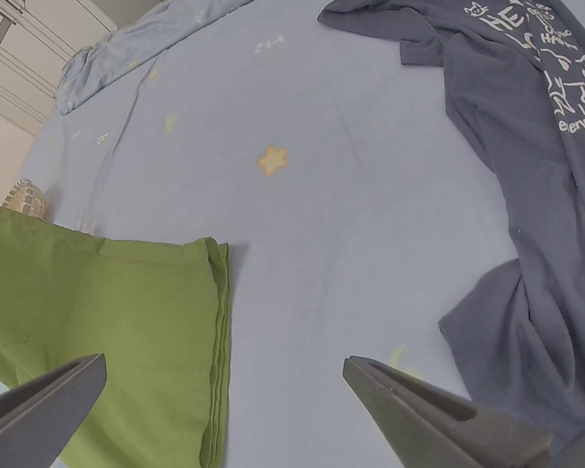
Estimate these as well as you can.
Please compare the surface at (333, 368) and the surface at (318, 217) and say which is nearer to the camera.
A) the surface at (333, 368)
B) the surface at (318, 217)
A
Identify whichever of the surface at (151, 323) and the surface at (11, 81) lies farther from the camera.
A) the surface at (151, 323)
B) the surface at (11, 81)
B
Camera distance of the surface at (373, 141)?
A) 24 cm
B) 13 cm
A
Report the depth value at the surface at (173, 459).
A) 6 cm
B) 16 cm
C) 4 cm
D) 10 cm
B
Can you tell if the surface at (319, 133) is more than 19 cm away from the camera?
A) Yes
B) No
A
